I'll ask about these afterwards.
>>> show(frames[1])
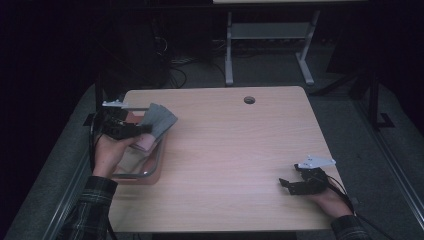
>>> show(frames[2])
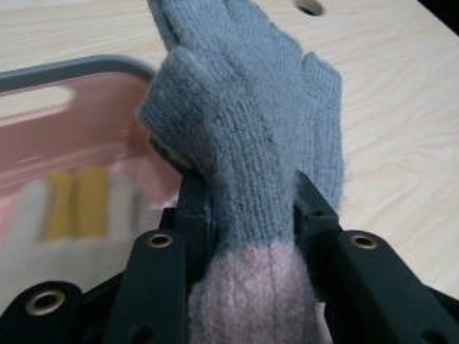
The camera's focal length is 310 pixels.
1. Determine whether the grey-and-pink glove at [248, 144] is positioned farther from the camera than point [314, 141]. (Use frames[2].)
no
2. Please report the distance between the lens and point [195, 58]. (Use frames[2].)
approx. 10 centimetres
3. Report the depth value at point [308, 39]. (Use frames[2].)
approx. 42 centimetres
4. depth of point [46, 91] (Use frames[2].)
approx. 27 centimetres
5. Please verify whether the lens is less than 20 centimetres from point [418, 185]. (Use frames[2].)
no
